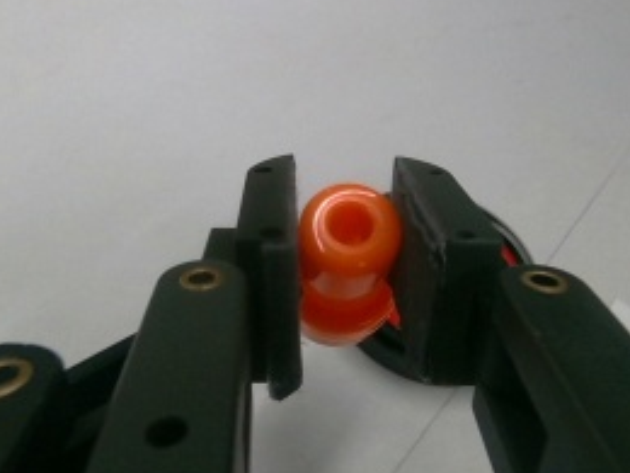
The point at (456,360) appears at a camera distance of 3.5 inches.
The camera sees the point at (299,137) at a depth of 8.3 inches.
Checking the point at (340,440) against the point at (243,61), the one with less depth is the point at (340,440).
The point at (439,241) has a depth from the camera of 3.3 inches.
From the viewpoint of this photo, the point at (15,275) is 6.0 inches away.
